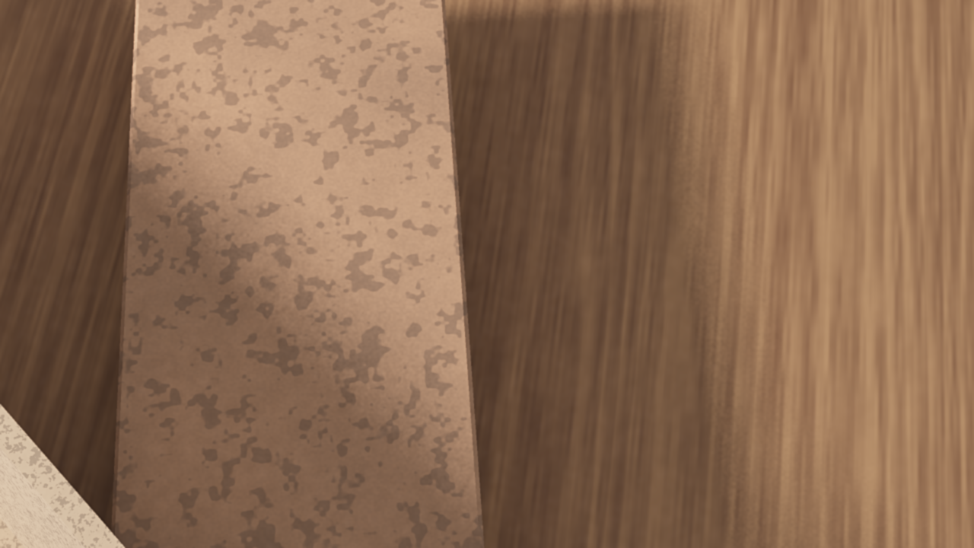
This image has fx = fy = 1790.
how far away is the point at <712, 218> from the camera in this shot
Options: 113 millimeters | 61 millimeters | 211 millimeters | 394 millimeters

394 millimeters

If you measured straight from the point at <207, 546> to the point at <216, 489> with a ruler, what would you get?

11 millimeters

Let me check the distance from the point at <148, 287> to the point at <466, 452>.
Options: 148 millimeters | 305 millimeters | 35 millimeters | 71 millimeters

71 millimeters

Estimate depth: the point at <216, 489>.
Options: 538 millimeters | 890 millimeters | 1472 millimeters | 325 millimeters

325 millimeters

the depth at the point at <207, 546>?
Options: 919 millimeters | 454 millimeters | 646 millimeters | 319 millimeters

319 millimeters

